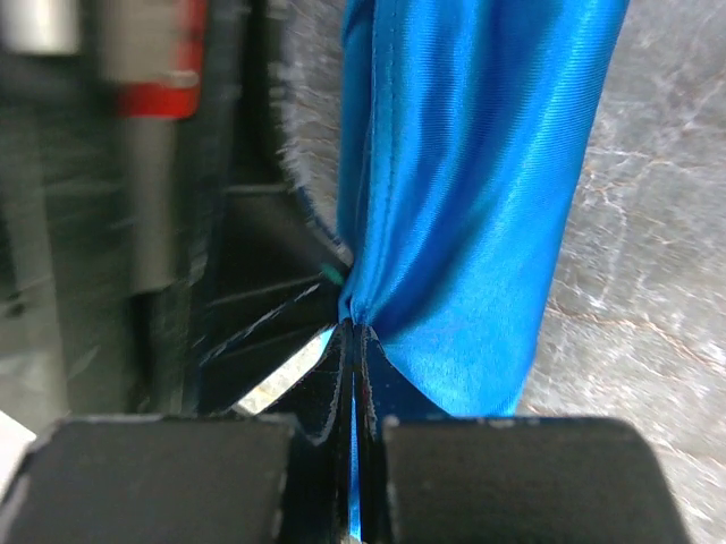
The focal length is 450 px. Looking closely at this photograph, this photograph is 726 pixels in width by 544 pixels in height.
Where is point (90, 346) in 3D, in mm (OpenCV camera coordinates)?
(-41, 11, 66)

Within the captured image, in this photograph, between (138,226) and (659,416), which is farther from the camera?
(659,416)

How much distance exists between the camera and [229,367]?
0.387 feet

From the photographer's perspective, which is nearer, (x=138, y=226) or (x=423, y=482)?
(x=423, y=482)

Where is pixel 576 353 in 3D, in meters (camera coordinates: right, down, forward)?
(0.080, 0.030, 0.163)

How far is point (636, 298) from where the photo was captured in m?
0.148

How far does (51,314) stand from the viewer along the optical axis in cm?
6.0

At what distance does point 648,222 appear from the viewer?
0.137 meters

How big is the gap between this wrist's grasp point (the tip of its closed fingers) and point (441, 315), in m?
0.031

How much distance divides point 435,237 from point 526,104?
4.8 centimetres

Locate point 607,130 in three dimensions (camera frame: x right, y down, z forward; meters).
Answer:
(0.072, -0.042, 0.128)

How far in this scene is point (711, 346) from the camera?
5.85 inches

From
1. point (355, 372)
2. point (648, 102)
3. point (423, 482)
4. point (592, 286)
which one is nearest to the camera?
point (423, 482)

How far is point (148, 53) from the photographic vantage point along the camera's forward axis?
0.049 m

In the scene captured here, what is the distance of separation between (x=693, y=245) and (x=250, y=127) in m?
0.137

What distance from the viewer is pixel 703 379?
0.154 m

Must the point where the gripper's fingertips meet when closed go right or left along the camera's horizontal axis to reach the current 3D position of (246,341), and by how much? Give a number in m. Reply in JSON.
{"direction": "left", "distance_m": 0.029}

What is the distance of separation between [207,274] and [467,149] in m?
0.093

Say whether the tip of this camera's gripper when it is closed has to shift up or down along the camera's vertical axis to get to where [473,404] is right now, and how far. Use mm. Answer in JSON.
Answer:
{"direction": "down", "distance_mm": 29}

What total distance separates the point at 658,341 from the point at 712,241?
3.8 cm

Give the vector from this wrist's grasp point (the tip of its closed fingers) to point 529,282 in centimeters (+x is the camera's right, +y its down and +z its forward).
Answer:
(5.9, -1.7, 0.2)

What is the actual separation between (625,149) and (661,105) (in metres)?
0.014

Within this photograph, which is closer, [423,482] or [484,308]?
[423,482]

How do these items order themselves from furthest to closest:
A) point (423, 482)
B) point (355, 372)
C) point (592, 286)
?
1. point (592, 286)
2. point (355, 372)
3. point (423, 482)

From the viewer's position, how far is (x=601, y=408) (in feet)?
0.560

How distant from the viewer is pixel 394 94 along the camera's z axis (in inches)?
5.32

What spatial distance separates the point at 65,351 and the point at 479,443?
61mm
